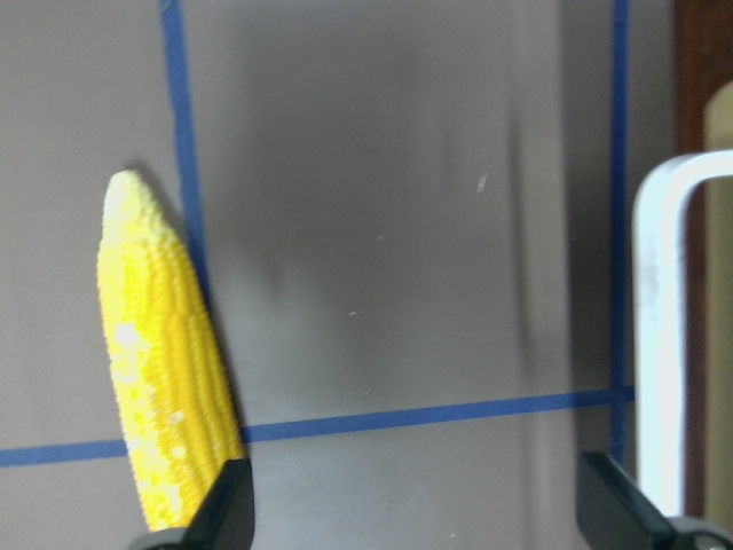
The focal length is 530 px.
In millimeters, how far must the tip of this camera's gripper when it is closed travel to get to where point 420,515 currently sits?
143

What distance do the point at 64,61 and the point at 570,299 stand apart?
258mm

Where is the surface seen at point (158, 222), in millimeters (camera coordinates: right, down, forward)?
(-97, -25, 244)

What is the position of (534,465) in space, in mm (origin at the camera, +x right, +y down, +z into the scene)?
(88, 101, 285)

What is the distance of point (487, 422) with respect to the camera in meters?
0.279

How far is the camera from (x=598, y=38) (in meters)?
0.247

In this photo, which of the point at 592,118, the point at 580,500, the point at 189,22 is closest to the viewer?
the point at 580,500

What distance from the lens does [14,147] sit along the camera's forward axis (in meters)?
0.228

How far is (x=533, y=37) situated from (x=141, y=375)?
0.792 feet

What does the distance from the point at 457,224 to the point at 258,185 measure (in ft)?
0.315

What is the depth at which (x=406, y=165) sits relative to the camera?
0.249 metres

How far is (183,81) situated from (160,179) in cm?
4.4

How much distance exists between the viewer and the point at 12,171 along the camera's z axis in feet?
0.753

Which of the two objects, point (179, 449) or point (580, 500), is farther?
point (179, 449)

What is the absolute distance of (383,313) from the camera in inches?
10.32

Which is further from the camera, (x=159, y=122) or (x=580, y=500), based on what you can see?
(x=159, y=122)

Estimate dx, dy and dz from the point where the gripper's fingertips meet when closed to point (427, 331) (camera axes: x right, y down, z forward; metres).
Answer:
(0.017, -0.030, 0.106)

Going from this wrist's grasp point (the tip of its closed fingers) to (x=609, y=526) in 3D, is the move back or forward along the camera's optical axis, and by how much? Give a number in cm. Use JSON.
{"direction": "back", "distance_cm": 3.6}

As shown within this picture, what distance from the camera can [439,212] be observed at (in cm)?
25.5

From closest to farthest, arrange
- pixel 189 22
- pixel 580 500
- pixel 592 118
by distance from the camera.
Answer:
1. pixel 580 500
2. pixel 189 22
3. pixel 592 118

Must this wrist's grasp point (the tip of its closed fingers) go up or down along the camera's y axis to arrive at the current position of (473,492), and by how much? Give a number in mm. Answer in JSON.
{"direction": "down", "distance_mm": 58}

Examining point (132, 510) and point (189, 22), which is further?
point (132, 510)

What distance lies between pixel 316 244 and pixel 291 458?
112mm

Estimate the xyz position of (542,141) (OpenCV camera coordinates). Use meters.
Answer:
(0.082, -0.065, 0.253)

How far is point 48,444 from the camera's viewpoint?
0.833 ft

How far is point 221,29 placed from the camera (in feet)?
0.756

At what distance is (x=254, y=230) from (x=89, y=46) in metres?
0.103
